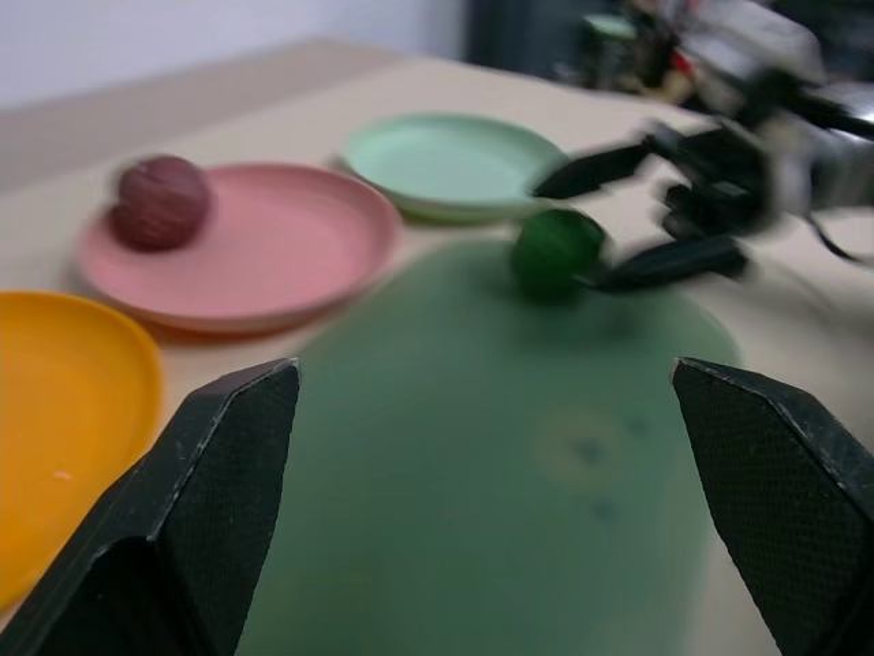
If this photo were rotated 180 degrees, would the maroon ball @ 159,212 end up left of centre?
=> no
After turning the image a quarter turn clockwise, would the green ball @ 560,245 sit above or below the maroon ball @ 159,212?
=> below
